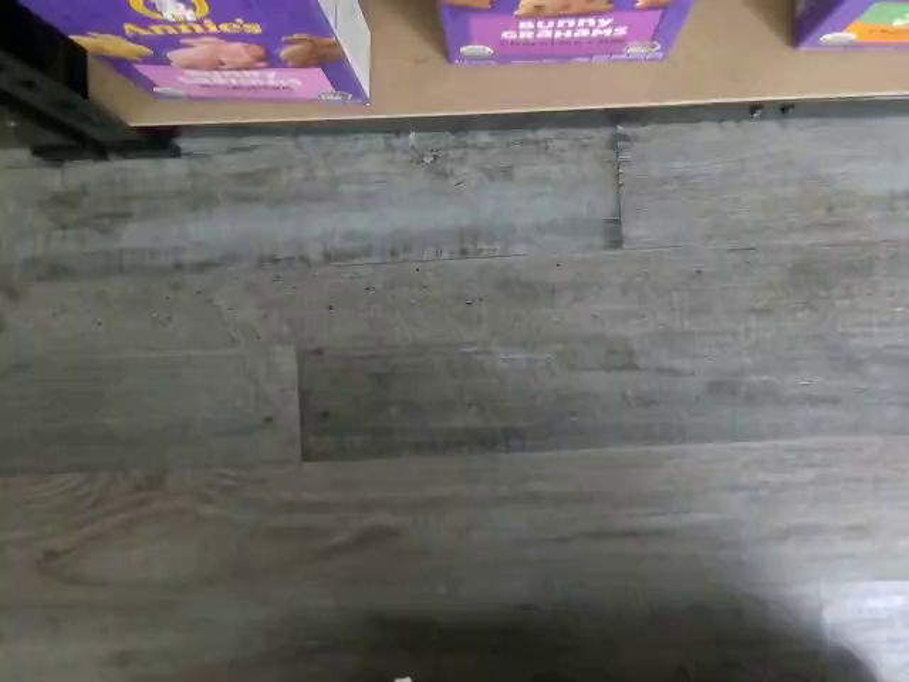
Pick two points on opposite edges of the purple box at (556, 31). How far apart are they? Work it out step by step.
Real span: about 13.6 cm
Edge pixels: (445, 31), (679, 31)
Span in pixels = 679 - 445 = 234 px
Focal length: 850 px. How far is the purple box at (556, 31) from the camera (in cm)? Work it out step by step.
Depth = focal length * real span / span in pixels = 850 * 13.6 / 234 = 49.4 cm
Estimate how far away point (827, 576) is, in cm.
60.7
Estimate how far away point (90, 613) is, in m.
0.634
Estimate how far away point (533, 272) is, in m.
0.622
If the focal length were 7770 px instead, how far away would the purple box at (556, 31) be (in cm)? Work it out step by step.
Depth = focal length * real span / span in pixels = 7770 * 13.6 / 234 = 451.6 cm
